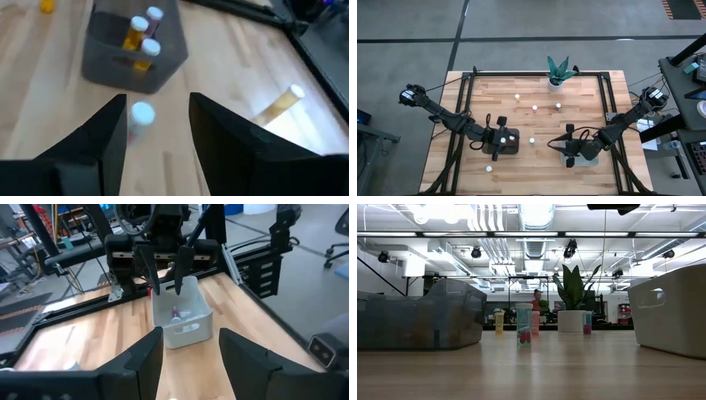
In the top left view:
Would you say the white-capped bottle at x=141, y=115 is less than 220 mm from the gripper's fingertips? yes
